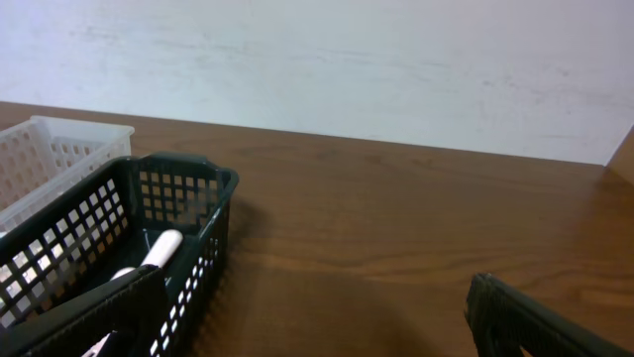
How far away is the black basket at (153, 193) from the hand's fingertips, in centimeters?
I estimate 28.8 cm.
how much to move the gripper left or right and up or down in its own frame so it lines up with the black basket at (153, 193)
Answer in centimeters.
Move the gripper 16.7 cm to the left and 8.1 cm down.
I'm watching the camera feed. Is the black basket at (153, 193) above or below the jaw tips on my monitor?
In the image, the black basket at (153, 193) is above the jaw tips.
